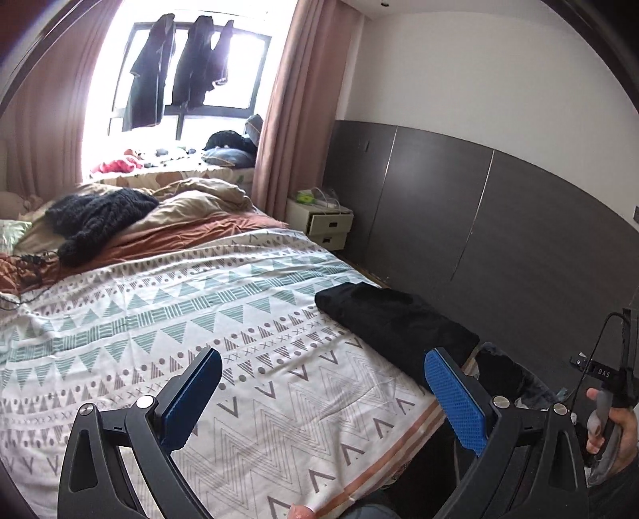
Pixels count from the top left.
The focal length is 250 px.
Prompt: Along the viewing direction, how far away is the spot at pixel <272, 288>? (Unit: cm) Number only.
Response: 74.0

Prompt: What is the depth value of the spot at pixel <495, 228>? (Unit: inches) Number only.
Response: 44.8

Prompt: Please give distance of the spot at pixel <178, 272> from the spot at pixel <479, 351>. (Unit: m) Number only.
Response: 1.623

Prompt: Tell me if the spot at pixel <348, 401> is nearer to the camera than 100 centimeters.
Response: yes

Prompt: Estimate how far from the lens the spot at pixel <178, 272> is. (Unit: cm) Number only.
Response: 70.4

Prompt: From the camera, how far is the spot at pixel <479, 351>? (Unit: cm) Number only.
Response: 125.7

